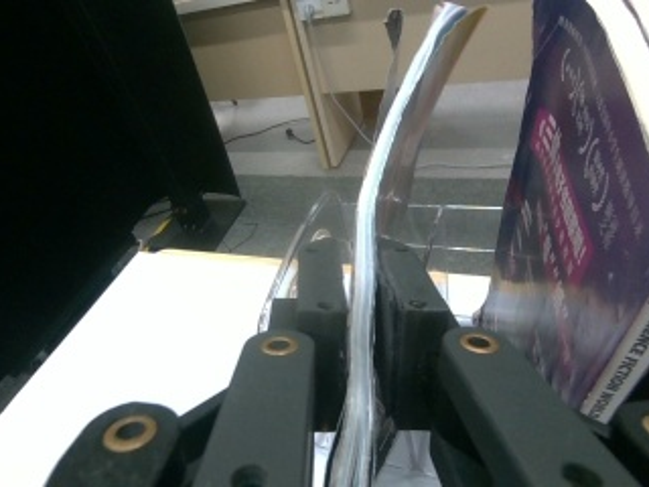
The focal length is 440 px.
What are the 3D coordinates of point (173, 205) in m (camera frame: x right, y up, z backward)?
(-0.572, 0.142, -1.653)

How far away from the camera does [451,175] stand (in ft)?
5.386

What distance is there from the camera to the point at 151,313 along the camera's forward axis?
1.588 feet

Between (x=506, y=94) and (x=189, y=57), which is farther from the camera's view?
(x=506, y=94)

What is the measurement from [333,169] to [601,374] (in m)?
1.778

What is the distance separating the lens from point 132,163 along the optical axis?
5.204 feet

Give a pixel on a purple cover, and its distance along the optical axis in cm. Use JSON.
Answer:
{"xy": [591, 222], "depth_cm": 13.8}

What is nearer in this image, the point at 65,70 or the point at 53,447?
the point at 53,447

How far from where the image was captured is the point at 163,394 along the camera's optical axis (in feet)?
1.312

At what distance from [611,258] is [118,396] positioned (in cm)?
42.1

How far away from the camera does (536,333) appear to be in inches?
7.38

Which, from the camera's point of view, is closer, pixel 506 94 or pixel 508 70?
pixel 508 70

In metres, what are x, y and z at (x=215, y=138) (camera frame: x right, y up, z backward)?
(-0.355, 0.341, -1.431)

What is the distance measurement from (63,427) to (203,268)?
0.692ft

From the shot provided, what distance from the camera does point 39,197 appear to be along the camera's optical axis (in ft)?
4.157

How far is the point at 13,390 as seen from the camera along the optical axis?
1.262 m

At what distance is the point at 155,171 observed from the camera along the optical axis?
5.122ft

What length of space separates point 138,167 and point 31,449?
1.385 m
